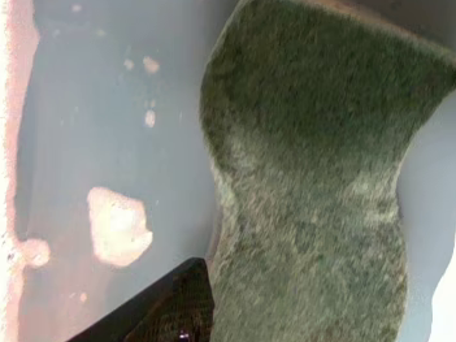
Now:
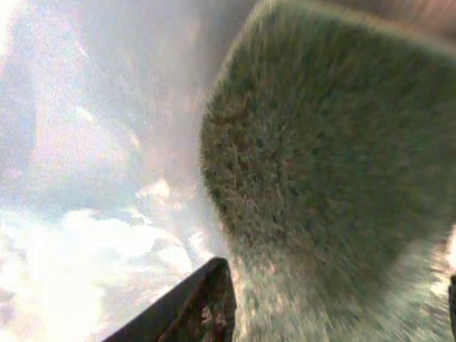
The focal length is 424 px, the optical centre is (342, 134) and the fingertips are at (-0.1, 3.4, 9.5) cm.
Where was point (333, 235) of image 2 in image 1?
[300, 163]
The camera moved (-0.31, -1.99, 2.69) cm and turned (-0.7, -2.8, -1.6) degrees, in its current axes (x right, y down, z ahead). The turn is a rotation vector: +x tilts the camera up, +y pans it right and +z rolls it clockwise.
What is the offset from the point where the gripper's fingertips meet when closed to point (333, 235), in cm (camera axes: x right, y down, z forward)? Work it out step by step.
Match in image 1: (300, 163)
Lens distortion: small
Without the rotation = (300, 163) rotated by (0.7, 2.8, 1.6) degrees = (320, 157)
Parallax in y = 157 - 235 = -78 px
Pixels from centre = 157 - 134 = 23 px
Depth = (focal length × move down - pixels from centre × move ahead) / parallax = (424 × (-1.99) - 23 × 2.69) / (-78) = (-843.76 - 61.87) / (-78) = -905.63 / (-78) = 11.6 cm
Right of the camera = (x - centre x) × depth / focal length = (333 - 342) × 11.6 / 424 = -0.2 cm
Down from the camera = (y - centre y) × depth / focal length = (235 - 134) × 11.6 / 424 = 2.8 cm
Offset = (right, down, depth) - fingertips = (-0.2, 2.8, 11.6) - (-0.1, 3.4, 9.5) = (-0.1, -0.6, 2.1) cm
Would the fingertips close on that exact spot? no
